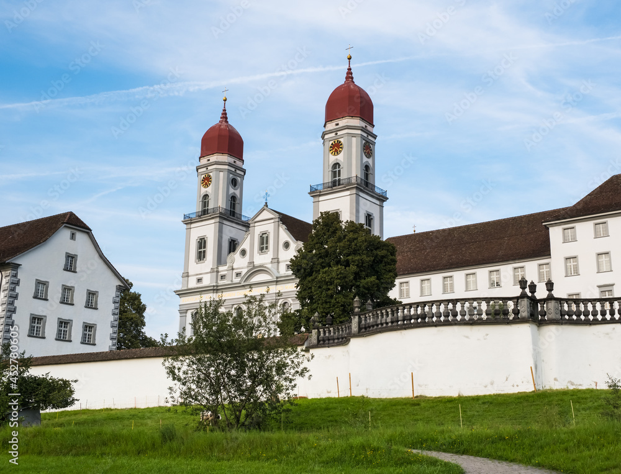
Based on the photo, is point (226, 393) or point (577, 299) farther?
point (577, 299)

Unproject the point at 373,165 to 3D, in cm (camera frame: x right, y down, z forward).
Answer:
(577, -654, 7156)

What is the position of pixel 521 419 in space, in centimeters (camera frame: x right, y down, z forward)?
(576, 497, 2134)

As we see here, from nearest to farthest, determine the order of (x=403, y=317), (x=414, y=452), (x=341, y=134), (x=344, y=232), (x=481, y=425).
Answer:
1. (x=414, y=452)
2. (x=481, y=425)
3. (x=403, y=317)
4. (x=344, y=232)
5. (x=341, y=134)

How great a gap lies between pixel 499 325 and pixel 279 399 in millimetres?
8622

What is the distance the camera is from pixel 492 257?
5634 cm

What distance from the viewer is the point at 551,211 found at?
58344 mm

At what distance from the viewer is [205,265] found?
7694cm

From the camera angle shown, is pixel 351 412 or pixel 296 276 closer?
pixel 351 412

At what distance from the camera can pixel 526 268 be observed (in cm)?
5419

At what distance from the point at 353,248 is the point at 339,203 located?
25.6 metres

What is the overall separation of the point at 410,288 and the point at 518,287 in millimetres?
9561

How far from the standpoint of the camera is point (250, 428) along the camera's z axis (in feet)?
69.9

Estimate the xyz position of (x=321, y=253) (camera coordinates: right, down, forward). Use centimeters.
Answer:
(61, 91, 4400)

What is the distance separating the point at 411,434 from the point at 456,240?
146 ft

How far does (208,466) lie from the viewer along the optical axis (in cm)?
1577

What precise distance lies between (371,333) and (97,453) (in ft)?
40.4

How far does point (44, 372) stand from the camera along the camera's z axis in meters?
36.0

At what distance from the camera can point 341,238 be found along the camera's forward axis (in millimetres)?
44094

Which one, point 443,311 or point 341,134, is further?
point 341,134

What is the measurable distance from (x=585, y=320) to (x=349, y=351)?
840 centimetres

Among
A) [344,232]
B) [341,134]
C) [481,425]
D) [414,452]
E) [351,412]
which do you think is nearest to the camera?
[414,452]

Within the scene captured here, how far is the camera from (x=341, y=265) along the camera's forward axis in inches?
1702
